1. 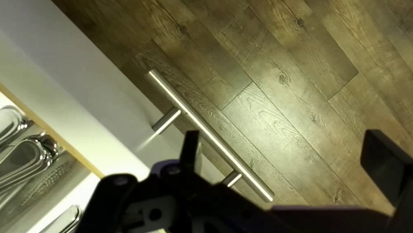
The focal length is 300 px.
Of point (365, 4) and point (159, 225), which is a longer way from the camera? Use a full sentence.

Of the pair point (365, 4) and point (159, 225), the one farther out is point (365, 4).

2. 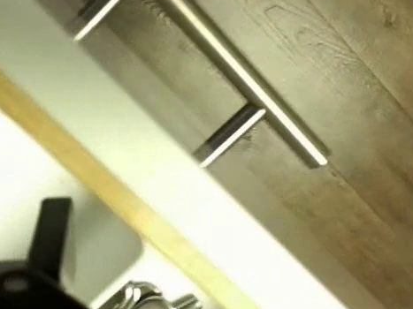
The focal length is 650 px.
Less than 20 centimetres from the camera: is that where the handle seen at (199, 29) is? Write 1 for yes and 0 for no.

0

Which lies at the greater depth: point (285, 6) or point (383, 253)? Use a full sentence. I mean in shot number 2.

Ranking point (285, 6) and point (383, 253) by depth, the farther comes out as point (383, 253).

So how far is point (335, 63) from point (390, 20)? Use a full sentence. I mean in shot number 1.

The estimated distance from point (390, 20) to point (335, 63) is 24.5 centimetres.

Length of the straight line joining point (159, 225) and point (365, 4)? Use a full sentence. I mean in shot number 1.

The actual distance between point (159, 225) and point (365, 4) is close to 112.0 centimetres.

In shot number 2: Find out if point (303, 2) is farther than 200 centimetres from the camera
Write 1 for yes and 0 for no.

0

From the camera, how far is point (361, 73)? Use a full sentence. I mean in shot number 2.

The distance from the camera to point (361, 73) is 112.1 centimetres.

